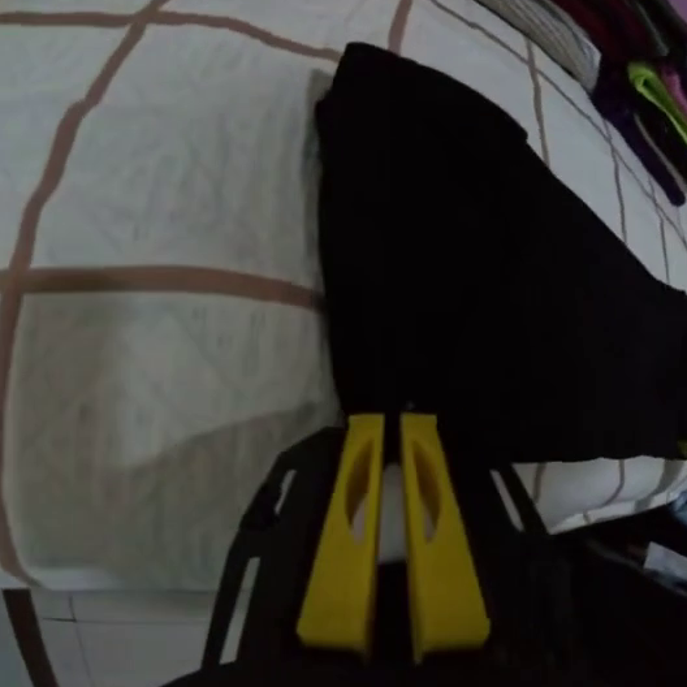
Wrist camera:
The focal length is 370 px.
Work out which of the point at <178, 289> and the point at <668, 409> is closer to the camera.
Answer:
The point at <178, 289>.
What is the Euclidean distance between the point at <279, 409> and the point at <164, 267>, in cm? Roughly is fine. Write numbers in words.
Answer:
Eleven centimetres.
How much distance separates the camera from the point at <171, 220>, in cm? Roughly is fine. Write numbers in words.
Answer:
Twenty centimetres.
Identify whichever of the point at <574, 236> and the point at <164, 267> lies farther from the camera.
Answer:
The point at <574, 236>.
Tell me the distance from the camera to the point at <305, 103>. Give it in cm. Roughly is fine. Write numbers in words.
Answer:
Twenty-five centimetres.
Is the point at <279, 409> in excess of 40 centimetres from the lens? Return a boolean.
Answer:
False
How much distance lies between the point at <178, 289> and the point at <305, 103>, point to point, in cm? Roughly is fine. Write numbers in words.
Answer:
Seventeen centimetres.
